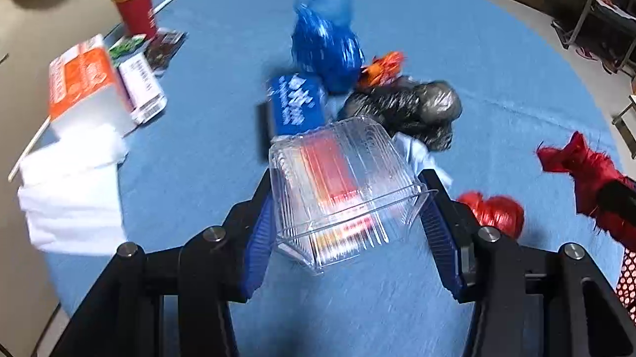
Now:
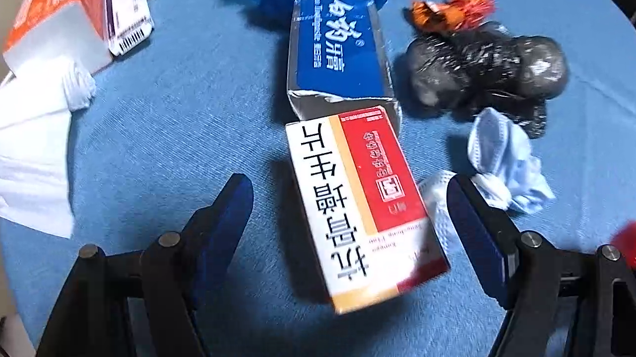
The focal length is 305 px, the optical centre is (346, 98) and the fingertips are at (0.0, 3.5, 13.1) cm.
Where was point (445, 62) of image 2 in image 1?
[368, 109]
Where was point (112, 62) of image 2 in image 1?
[136, 128]
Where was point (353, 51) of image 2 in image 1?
[307, 111]
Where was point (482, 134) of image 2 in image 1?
[393, 153]
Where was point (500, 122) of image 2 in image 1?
[405, 143]
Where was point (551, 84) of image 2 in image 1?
[442, 113]
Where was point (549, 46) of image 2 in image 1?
[440, 87]
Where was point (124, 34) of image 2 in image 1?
[145, 107]
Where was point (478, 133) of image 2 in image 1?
[391, 152]
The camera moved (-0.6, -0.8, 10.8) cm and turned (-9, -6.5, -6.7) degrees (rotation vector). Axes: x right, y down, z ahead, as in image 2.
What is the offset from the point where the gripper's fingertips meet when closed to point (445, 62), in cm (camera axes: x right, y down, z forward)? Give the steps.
In image 1: (368, 109)
Lens distortion: too large to triangulate
Estimated depth: about 18.2 cm
Right of the camera: about 6.1 cm
Down from the camera: about -2.2 cm
Offset = (right, down, depth) - fingertips = (6.1, -2.2, 18.2) - (0.0, 3.5, 13.1) = (6.1, -5.7, 5.1) cm
If I closed now, would that point be between the fingertips? no
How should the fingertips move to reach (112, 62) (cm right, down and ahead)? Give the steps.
In image 1: (136, 128)
Lens distortion: too large to triangulate
Estimated depth: about 20.3 cm
Right of the camera: about -20.0 cm
Down from the camera: about -3.1 cm
Offset = (right, down, depth) - fingertips = (-20.0, -3.1, 20.3) - (0.0, 3.5, 13.1) = (-20.0, -6.6, 7.2) cm
If I closed now, would that point be between the fingertips? no
